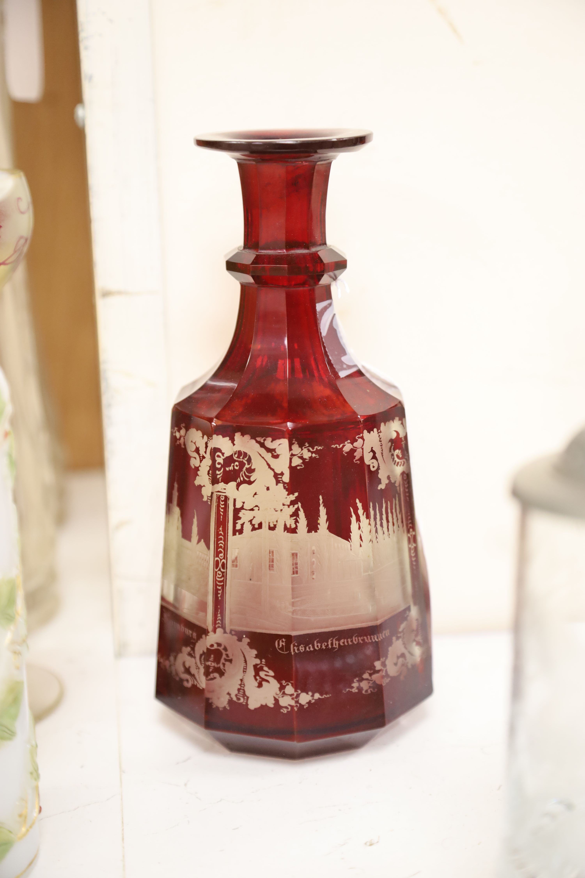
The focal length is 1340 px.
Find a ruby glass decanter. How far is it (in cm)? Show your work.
Location: (292, 498)
Edge pixels: (283, 133), (296, 757)
Size in the image = √((296 − 283)² + (757 − 133)²) = 624 px
Actual size ≈ 24.0 cm
Depth = focal length × actual size / size in the image = 1340 × 24.0 / 624 = 51.5 cm
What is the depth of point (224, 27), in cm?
55.2
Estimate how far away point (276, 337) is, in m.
0.52
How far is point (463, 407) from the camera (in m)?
0.60
